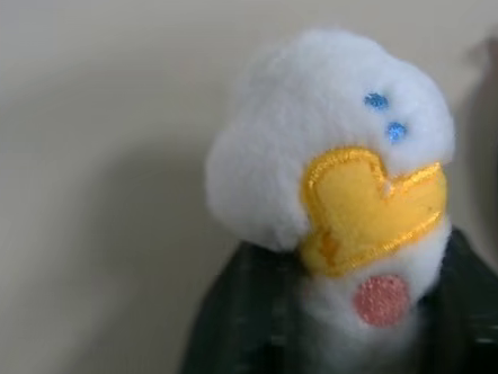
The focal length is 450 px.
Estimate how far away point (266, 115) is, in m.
0.072
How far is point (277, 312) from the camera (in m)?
0.063
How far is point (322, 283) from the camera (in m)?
0.069
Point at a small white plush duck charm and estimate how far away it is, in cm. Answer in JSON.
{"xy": [336, 186], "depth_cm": 6.7}
